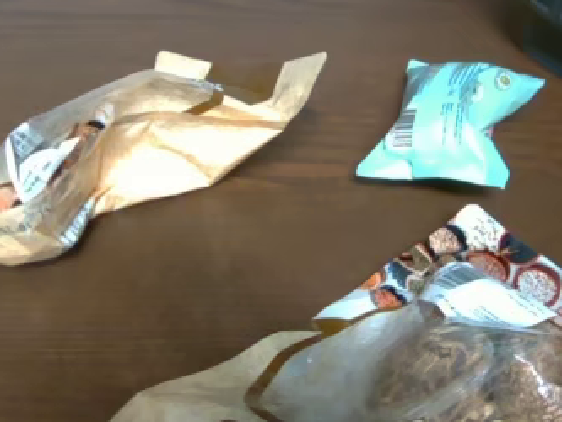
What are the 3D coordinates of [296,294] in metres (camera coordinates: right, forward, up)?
(0.007, 0.269, -0.040)

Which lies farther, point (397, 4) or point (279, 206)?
point (397, 4)

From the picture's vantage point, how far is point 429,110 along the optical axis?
0.302 m

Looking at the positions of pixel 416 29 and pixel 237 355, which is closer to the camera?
pixel 237 355

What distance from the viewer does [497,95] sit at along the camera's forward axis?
0.331 metres

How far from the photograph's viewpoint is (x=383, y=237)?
0.295 m

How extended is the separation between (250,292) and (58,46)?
28.4 centimetres

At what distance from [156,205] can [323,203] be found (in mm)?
94

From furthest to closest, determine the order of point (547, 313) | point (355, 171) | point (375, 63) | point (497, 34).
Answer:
point (497, 34), point (375, 63), point (355, 171), point (547, 313)

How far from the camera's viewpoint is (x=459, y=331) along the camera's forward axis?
0.213 m

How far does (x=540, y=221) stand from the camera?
1.004 feet

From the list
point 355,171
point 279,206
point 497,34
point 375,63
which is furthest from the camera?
point 497,34

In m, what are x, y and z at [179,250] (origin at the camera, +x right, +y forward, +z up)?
(-0.053, 0.285, -0.021)

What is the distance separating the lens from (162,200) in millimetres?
310

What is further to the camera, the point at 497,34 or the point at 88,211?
the point at 497,34

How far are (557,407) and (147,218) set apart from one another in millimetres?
208

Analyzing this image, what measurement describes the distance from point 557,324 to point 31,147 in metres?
0.235

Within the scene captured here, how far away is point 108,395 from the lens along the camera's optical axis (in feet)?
0.756

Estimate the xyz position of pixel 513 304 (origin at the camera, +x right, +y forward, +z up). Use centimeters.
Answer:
(9.6, 23.5, -3.9)

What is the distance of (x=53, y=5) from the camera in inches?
18.61

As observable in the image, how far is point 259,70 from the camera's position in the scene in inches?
15.89

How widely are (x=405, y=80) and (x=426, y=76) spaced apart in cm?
6.8

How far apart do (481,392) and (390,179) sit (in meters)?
0.155
